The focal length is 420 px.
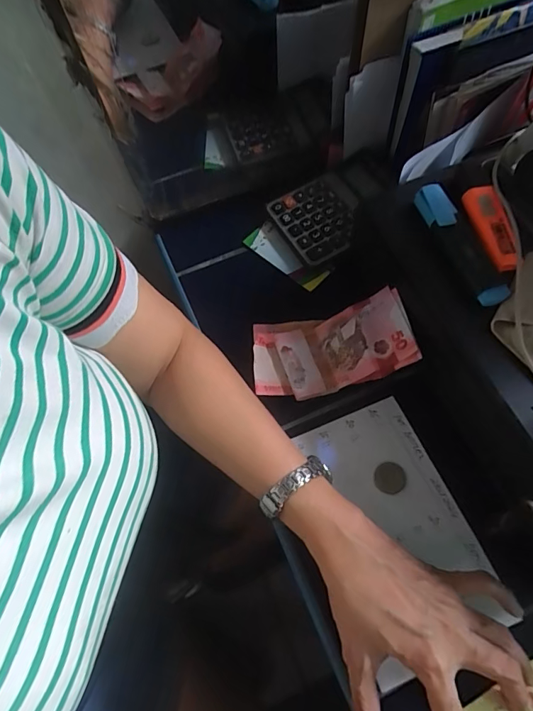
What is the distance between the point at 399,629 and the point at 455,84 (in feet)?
1.494

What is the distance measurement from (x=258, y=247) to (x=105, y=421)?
274 millimetres

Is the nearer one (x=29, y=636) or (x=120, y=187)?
(x=29, y=636)

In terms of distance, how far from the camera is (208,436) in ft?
1.065

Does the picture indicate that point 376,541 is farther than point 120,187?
No

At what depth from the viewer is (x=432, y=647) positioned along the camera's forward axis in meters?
0.255

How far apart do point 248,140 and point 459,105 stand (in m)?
0.239

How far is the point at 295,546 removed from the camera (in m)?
0.322

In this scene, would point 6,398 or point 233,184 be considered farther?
point 233,184

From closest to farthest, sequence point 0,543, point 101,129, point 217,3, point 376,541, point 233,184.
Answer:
1. point 0,543
2. point 376,541
3. point 101,129
4. point 233,184
5. point 217,3

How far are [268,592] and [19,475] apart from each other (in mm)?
912

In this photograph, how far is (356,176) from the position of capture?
462 mm

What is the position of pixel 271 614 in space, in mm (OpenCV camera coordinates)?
(12, 584, 942)

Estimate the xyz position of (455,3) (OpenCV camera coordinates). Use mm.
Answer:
(172, -320, 380)

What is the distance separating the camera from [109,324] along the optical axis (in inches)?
11.48

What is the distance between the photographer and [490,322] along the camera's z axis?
301 mm

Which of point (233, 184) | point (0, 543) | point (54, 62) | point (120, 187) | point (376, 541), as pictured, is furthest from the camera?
point (233, 184)

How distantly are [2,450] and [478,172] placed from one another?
0.400m

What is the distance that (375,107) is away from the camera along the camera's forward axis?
43.5 centimetres

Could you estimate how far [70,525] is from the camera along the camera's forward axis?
0.219 m

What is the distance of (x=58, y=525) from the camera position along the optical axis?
0.213m

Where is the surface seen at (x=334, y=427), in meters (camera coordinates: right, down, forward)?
(0.061, 0.064, 0.371)

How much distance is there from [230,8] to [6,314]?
526mm
